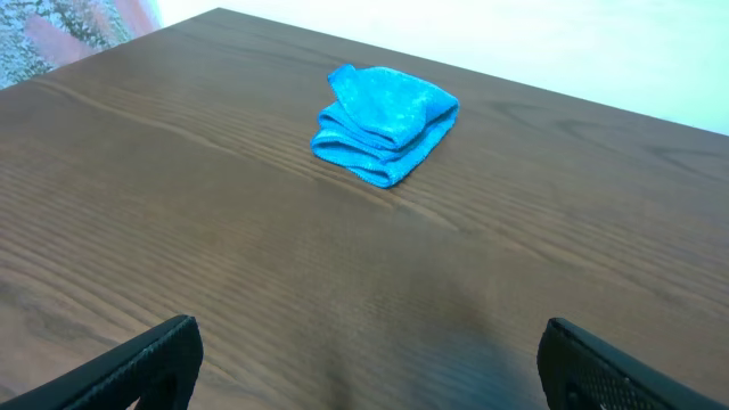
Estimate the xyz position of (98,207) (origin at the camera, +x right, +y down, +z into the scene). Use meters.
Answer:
(-0.223, 0.002, 0.304)

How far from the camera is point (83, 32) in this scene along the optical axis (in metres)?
0.62

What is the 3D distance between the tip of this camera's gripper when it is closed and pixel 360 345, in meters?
0.16

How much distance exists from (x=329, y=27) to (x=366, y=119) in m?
0.34

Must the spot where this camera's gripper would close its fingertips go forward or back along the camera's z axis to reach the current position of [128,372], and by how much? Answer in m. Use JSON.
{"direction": "back", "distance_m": 0.027}

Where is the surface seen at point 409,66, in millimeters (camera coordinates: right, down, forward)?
(65, -213, 564)

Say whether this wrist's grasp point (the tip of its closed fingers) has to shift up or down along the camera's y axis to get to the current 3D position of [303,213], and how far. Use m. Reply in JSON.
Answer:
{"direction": "up", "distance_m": 0.027}

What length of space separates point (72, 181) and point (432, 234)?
1.047 feet

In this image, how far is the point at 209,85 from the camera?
18.41 inches

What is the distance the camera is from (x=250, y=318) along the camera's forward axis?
246 millimetres

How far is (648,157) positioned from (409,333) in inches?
15.40

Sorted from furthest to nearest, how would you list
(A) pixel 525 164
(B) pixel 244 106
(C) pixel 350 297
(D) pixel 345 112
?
(B) pixel 244 106 > (A) pixel 525 164 > (D) pixel 345 112 > (C) pixel 350 297

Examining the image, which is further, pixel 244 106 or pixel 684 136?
pixel 684 136

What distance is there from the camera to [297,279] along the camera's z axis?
0.27 metres

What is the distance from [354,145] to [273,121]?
12.2cm

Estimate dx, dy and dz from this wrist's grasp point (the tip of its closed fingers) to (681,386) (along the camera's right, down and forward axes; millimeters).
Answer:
(54, -3, -34)

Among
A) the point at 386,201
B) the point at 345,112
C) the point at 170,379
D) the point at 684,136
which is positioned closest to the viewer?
the point at 170,379

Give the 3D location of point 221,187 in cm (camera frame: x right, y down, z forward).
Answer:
(-13.2, -1.7, 33.6)

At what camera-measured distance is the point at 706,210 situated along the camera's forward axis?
14.88 inches

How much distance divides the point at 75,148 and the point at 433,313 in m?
0.37

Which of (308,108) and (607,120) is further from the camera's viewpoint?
(607,120)

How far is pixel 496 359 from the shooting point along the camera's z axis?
0.24 metres

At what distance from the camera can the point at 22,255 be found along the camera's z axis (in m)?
0.26

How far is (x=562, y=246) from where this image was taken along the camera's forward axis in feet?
1.05

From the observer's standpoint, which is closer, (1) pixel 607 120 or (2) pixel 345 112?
(2) pixel 345 112

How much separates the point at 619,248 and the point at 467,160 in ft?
0.54

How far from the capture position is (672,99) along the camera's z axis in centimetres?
50.3
